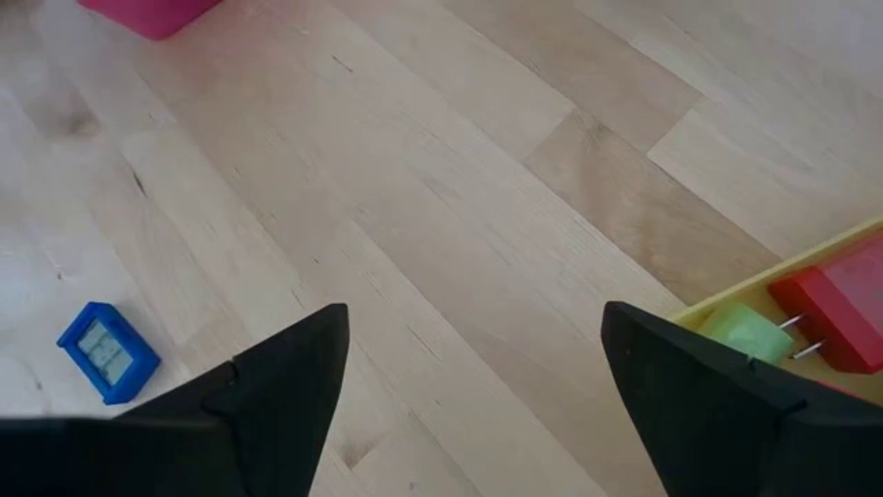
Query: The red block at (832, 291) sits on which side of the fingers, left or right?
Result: right
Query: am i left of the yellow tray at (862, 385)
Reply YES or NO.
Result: YES
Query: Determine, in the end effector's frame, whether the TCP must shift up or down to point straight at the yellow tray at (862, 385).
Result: down
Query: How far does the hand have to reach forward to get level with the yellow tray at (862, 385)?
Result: approximately 0.067 meters
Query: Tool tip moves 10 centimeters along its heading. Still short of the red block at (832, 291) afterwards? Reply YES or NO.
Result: NO
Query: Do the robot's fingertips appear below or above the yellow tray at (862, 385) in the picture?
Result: above
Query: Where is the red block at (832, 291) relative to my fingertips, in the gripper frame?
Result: right: 0.151 meters; down: 0.025 meters; forward: 0.070 meters
